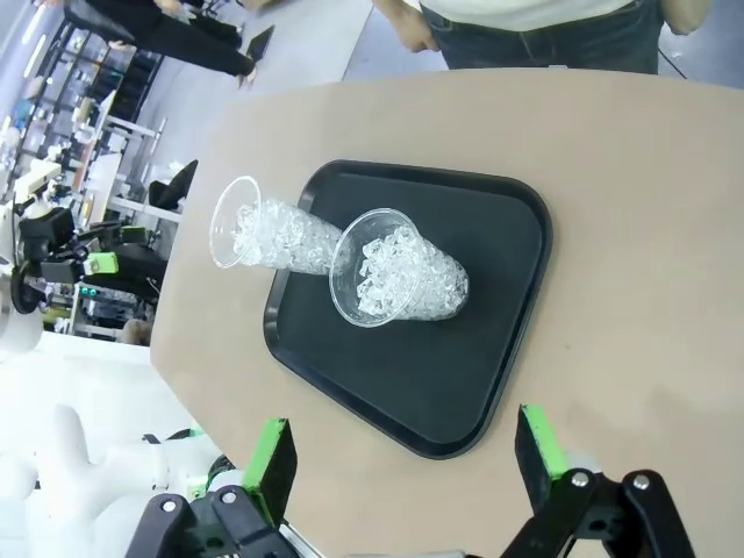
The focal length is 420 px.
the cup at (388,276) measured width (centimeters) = 11
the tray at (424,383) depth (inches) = 16
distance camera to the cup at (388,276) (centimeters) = 31
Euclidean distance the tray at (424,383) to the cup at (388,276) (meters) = 0.15
